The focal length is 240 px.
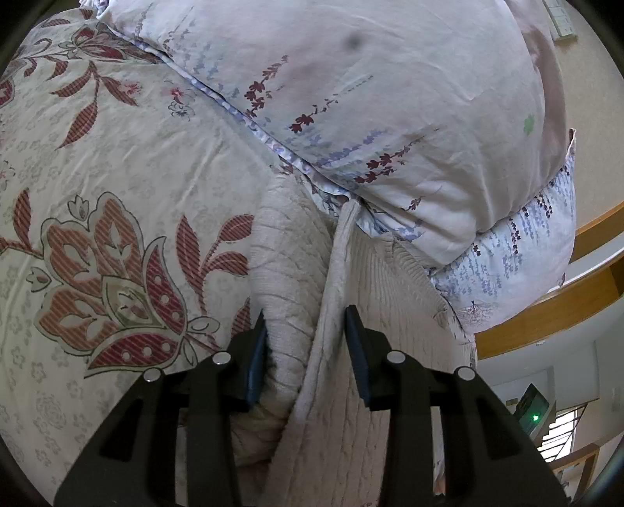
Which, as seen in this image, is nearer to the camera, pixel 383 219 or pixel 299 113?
pixel 299 113

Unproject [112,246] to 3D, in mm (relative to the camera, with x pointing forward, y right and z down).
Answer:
(77, -85, -4)

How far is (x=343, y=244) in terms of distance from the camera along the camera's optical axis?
0.150 metres

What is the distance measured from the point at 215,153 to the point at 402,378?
6.18 inches

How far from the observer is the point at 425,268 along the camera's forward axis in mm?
296

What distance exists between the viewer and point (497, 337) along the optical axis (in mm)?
1313

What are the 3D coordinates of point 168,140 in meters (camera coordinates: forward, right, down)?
(0.113, -0.085, -0.068)

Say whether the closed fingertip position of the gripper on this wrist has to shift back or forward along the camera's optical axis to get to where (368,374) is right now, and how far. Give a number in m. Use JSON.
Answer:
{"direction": "back", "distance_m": 0.058}

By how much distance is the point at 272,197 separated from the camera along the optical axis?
134mm

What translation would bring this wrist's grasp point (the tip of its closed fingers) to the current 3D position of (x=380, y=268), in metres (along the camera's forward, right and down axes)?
(0.089, 0.065, -0.022)

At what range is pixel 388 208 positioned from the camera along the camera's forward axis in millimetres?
217

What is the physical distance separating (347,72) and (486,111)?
10.8 centimetres

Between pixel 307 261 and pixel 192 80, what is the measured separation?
0.167 meters

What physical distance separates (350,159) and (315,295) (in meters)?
0.105

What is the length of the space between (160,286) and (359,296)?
0.129 metres

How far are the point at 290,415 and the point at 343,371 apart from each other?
0.048m

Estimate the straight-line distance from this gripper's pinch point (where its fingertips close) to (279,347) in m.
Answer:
0.036

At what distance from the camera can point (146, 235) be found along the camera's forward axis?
91 millimetres

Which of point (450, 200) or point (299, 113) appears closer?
point (299, 113)

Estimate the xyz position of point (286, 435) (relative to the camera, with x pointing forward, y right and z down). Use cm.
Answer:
(8.3, -1.0, 7.9)

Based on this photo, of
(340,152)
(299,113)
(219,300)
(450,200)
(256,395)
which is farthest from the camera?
(450,200)

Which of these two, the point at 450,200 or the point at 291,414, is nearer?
the point at 291,414

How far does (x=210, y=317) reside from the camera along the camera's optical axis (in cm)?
10.3

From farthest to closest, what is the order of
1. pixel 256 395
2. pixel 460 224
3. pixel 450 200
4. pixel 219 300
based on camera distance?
pixel 460 224 > pixel 450 200 > pixel 219 300 > pixel 256 395

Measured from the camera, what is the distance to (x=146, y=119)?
10.3cm

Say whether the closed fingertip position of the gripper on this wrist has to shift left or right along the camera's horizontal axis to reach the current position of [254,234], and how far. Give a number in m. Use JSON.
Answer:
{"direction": "left", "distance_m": 0.030}

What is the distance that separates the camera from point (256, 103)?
0.139 m
